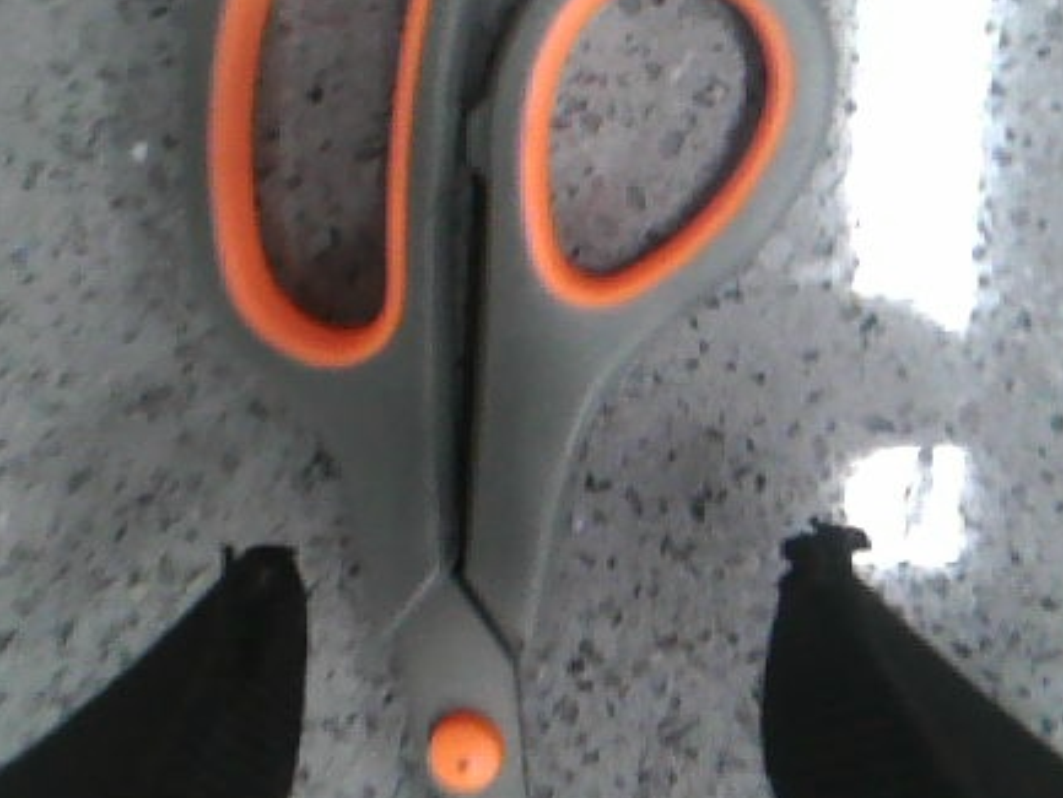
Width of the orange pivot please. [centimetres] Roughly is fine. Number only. 1
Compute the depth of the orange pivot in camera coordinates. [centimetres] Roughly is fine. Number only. 16
